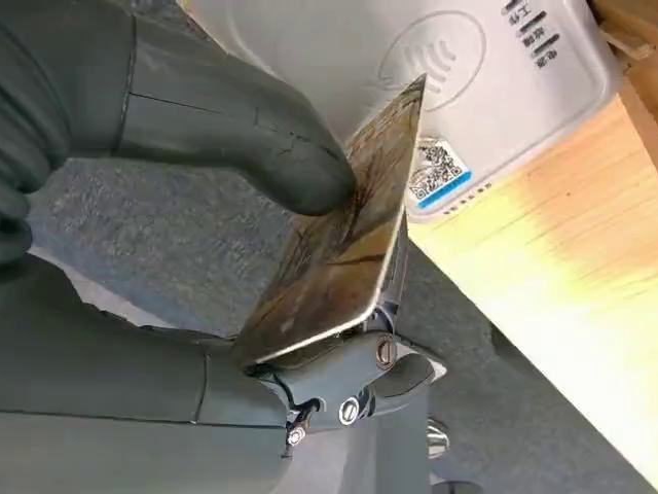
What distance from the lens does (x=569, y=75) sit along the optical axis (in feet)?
0.424

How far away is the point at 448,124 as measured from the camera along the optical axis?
141 millimetres

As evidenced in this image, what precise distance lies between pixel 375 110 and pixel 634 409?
276 mm

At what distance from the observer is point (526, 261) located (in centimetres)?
21.3

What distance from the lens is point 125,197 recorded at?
1.083 meters

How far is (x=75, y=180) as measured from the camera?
1054 millimetres

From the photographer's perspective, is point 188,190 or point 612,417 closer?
point 612,417

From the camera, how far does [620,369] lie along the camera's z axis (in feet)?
0.855

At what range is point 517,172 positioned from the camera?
0.183 m

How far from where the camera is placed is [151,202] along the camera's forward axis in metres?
1.090

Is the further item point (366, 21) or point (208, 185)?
point (208, 185)

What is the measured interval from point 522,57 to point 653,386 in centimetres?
24.6

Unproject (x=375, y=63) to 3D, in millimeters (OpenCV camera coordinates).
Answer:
(14, -55, 134)

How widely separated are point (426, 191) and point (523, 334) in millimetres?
133

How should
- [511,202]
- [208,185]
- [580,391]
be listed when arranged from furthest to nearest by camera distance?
[208,185] > [580,391] > [511,202]

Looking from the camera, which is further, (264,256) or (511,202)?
(264,256)

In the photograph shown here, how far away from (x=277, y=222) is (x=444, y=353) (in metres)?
0.719

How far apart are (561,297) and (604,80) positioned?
12.8 centimetres

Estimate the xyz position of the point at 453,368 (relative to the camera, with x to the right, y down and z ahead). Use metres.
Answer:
(0.421, 0.411, 1.487)

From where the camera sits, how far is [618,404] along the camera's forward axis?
281 mm

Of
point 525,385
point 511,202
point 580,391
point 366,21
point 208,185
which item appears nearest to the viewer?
point 366,21

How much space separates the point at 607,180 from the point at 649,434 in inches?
8.81

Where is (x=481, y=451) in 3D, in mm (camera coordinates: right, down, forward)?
(638, 854, 1835)
